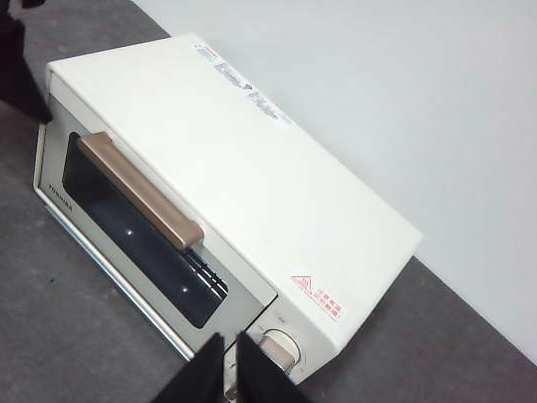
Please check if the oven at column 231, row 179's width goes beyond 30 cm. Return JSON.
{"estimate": true}
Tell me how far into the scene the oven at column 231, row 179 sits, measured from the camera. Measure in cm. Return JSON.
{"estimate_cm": 41.5}
